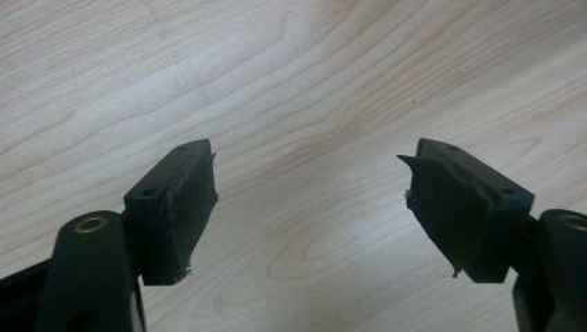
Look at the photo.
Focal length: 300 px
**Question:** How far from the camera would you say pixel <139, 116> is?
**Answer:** Roughly 16.8cm from the viewpoint.

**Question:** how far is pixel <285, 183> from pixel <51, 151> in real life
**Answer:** Around 13.0cm.

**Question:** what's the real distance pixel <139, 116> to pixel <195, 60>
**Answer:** 4.5cm or so.

